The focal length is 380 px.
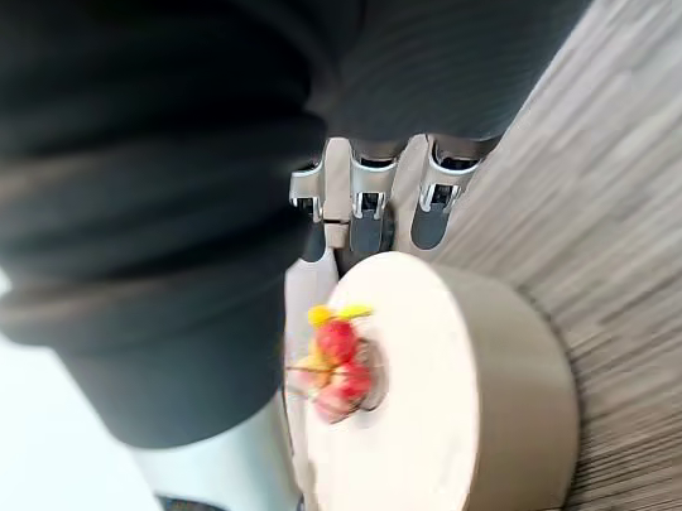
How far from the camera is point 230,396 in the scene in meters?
0.069

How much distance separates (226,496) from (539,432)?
0.613m

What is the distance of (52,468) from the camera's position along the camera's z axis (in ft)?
2.462

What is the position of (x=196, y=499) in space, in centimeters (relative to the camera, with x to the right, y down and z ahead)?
(-2.9, 4.8, 7.2)

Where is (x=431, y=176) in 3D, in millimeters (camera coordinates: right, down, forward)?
(32, -28, 139)

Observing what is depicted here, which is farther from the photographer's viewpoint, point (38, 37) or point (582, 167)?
point (582, 167)

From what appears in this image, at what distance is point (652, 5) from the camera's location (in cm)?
65.0

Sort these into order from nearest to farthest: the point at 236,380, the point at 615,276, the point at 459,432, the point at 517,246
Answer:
the point at 236,380, the point at 459,432, the point at 615,276, the point at 517,246

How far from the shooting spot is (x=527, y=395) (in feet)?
1.849

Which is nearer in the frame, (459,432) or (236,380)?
(236,380)

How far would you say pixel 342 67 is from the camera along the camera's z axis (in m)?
0.071

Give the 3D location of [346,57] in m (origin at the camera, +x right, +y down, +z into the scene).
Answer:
(0.001, -0.034, 0.070)

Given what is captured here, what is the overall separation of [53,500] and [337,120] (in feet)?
3.270

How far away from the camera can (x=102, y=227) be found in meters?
0.052

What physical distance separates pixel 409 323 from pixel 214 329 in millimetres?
585

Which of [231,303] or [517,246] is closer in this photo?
[231,303]

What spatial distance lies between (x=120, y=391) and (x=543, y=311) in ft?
2.512

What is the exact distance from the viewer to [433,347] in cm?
57.2

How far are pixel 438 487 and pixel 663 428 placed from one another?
31.5 centimetres

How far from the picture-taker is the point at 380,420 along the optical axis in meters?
0.631

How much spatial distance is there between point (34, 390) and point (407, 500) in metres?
0.845

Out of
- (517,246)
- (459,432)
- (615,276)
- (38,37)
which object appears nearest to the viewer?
(38,37)

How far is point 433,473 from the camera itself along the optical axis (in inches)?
19.99
